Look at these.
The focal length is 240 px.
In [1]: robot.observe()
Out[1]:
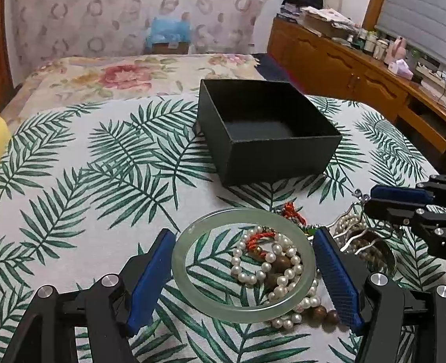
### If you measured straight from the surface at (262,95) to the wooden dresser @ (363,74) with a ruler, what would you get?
About 1.350 m apart.

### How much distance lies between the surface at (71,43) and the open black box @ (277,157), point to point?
Approximately 2.103 m.

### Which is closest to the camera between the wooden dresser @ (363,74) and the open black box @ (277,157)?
It's the open black box.

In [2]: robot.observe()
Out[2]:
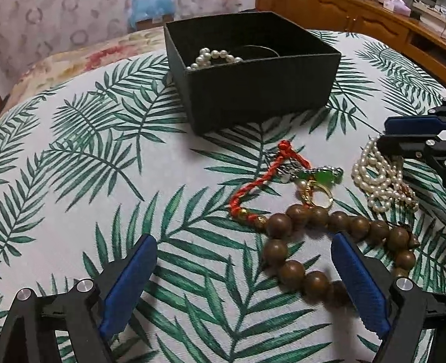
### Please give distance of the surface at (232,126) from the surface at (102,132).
About 0.115 m.

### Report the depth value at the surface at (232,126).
Close to 0.188 m.

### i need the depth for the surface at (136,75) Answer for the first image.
About 1.029 m from the camera.

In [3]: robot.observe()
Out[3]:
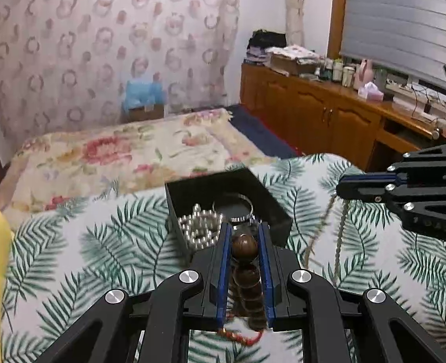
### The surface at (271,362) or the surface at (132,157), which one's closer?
It's the surface at (271,362).

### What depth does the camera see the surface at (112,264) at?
It's 0.276 m away.

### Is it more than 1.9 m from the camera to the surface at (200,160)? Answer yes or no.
No

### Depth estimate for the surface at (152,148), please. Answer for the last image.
It's about 1.148 m away.

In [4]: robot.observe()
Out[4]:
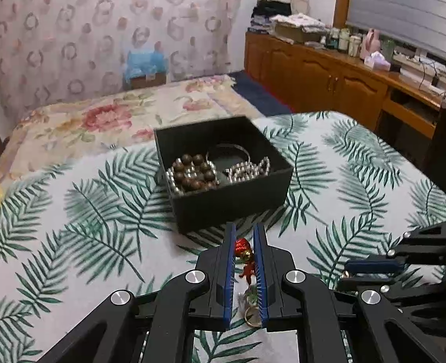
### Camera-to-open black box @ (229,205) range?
Depth: 0.243 m.

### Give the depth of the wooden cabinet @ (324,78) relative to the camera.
That's 1.411 m.

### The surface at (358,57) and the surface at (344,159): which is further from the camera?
The surface at (358,57) lies farther out.

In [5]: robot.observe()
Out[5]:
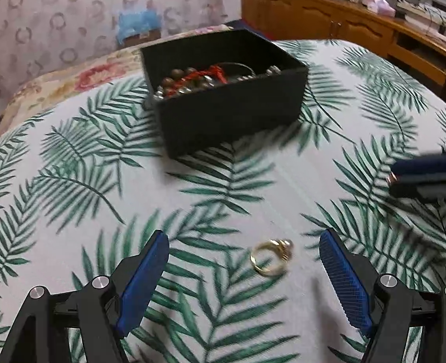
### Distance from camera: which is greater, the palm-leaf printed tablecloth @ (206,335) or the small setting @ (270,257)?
The farther one is the small setting.

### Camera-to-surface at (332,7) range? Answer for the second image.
Roughly 1.142 m from the viewpoint.

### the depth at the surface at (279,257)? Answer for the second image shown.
Estimated at 0.115 m.

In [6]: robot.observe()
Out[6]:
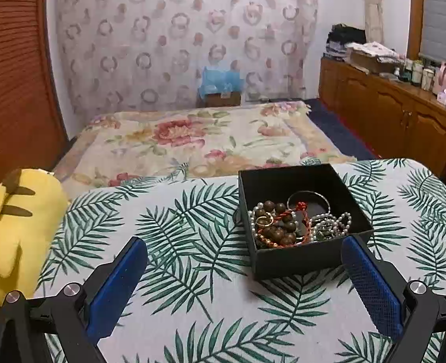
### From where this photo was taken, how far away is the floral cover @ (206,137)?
Roughly 1.131 m.

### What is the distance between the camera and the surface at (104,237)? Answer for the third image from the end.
It's roughly 0.240 m from the lens.

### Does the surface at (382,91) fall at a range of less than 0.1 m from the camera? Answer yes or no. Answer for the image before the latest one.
No

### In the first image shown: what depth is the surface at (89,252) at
Looks like 0.169 m.

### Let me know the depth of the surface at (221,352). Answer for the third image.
Approximately 0.196 m.

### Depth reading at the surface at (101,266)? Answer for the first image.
I'd say 0.164 m.

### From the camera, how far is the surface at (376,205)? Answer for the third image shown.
Somewhere near 0.378 m.

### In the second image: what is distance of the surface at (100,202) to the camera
The camera is 0.151 m from the surface at (100,202).

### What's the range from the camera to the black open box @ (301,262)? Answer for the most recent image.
Estimated at 0.225 m.

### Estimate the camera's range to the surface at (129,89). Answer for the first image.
It's 0.931 m away.

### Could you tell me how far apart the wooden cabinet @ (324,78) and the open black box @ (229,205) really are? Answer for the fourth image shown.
It comes to 1.517 m.

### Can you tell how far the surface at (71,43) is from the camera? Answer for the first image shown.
Depth: 1.464 m.

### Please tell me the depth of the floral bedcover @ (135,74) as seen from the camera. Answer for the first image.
Around 1.040 m.

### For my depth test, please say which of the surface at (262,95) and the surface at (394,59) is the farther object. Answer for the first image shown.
The surface at (394,59) is deeper.

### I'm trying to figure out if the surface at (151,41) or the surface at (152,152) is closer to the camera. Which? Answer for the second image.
The surface at (152,152) is nearer.

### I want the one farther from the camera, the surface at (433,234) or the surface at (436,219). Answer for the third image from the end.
The farther one is the surface at (436,219).

